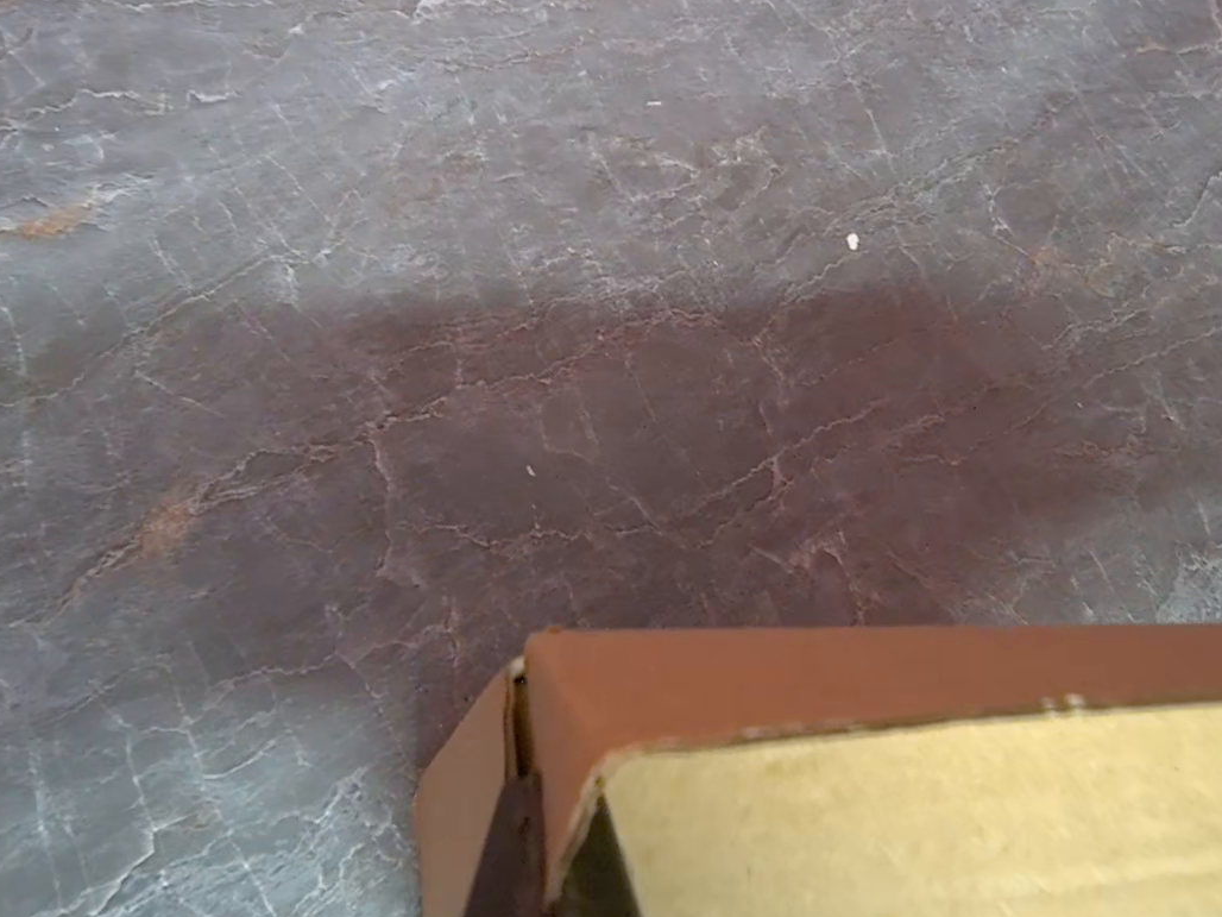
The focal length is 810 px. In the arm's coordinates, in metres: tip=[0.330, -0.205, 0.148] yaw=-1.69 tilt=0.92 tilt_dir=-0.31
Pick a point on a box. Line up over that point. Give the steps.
Box: at (1131, 847)
Spot straight below the gripper: (413, 790)
Error right in the image: about 0.085 m
Error up in the image: about -0.005 m
Image right, in the arm's axes = (cos(yaw), sin(yaw)) = (cos(-1.69), sin(-1.69)) = (-0.119, -0.993)
Image up, in the arm's axes = (-sin(yaw), cos(yaw)) = (0.993, -0.119)
Move = error right * image right + error up * image up = 0.085 * (-0.119, -0.993) + (-0.005) * (0.993, -0.119) = (-0.015, -0.084) m
New position = tip + move = (0.330, -0.205) + (-0.015, -0.084) = (0.315, -0.289) m
Length of the move = sqrt((-0.015)^2 + (-0.084)^2) = 0.085 m
Lined up already (within 0.02 m)? 0.085 >= 0.02, so no
